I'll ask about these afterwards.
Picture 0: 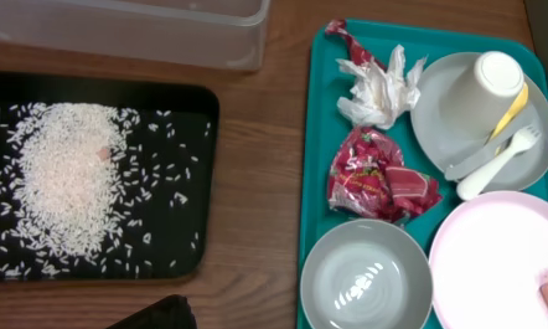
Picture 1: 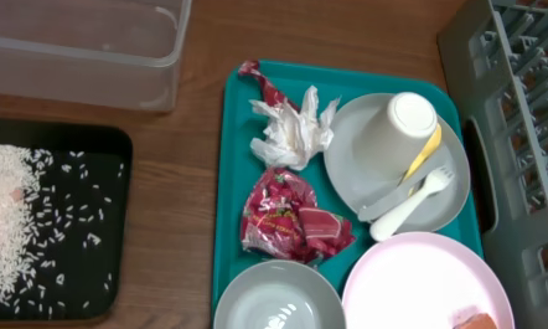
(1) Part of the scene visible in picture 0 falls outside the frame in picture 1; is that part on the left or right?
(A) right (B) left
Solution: (B) left
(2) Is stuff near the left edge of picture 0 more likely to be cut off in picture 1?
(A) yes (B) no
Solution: (A) yes
